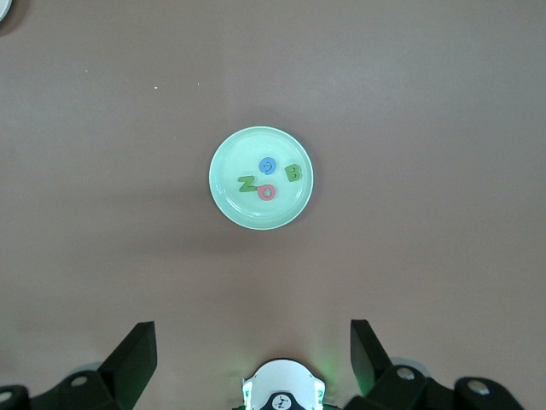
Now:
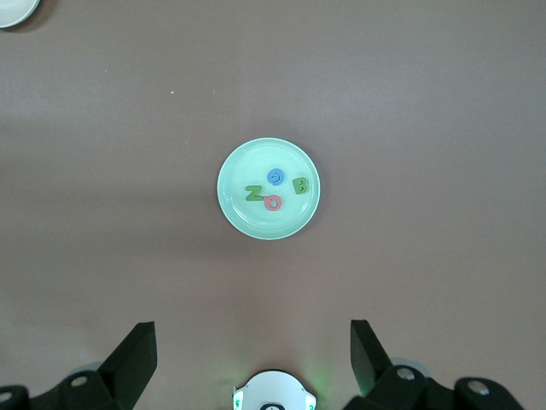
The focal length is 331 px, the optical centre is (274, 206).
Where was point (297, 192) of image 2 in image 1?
[290, 180]
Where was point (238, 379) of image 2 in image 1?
[246, 370]
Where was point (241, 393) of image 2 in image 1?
[249, 383]
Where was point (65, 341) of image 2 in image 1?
[71, 345]
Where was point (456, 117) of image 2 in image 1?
[447, 91]
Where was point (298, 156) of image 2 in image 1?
[288, 143]
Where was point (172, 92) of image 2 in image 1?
[156, 87]
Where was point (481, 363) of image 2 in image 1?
[487, 337]
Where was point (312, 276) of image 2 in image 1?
[312, 263]
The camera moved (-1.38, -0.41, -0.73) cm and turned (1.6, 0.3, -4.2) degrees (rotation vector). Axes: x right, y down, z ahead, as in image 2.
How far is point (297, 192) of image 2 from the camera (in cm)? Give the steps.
In image 1: (290, 180)
Lens distortion: small
Without the rotation = (290, 180) rotated by (-1.6, -0.3, 4.2) degrees = (290, 190)
Shift in x = 290 − 297 = -7 px, too small to triangulate
Depth by eye ≈ 65.3 cm
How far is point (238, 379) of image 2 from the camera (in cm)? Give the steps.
In image 1: (246, 370)
Lens distortion: small
Without the rotation = (246, 370) rotated by (-1.6, -0.3, 4.2) degrees = (231, 379)
Shift in x = 231 − 238 = -7 px, too small to triangulate
Depth by eye ≈ 75.2 cm
